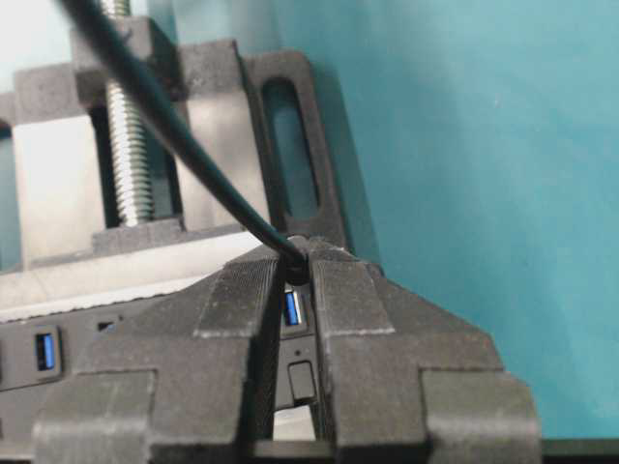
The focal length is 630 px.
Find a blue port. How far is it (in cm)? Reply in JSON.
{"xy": [291, 316], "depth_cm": 22.3}
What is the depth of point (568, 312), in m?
0.285
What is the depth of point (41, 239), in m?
0.251
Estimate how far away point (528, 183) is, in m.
0.299
